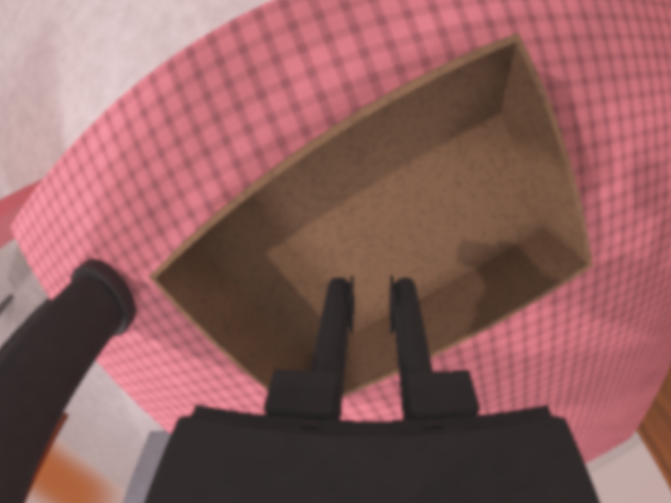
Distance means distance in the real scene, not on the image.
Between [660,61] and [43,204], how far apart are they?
657 mm

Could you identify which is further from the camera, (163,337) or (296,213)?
(163,337)

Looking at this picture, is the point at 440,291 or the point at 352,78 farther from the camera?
the point at 440,291

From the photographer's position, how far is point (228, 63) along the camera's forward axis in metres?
0.19

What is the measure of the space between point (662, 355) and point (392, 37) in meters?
0.65

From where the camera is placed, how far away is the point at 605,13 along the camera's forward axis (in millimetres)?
136

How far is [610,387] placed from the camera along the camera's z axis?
0.34 m

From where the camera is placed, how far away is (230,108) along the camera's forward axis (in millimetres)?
204

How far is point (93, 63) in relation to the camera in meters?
0.78

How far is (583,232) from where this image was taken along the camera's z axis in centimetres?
15.7

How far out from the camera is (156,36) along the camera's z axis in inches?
29.62

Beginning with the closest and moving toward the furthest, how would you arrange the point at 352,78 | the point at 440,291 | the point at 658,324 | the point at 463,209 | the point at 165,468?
the point at 165,468 < the point at 352,78 < the point at 463,209 < the point at 440,291 < the point at 658,324

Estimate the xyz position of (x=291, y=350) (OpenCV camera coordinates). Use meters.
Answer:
(-0.044, 0.093, 0.285)

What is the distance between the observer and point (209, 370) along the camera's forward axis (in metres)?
0.33

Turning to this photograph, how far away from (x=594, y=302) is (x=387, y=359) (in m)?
0.25

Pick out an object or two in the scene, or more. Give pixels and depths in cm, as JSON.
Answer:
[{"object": "bin", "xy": [398, 208], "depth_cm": 22.9}]

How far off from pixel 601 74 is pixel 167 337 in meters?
0.50

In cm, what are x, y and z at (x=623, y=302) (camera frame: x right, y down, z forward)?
(34.9, 6.0, 26.1)
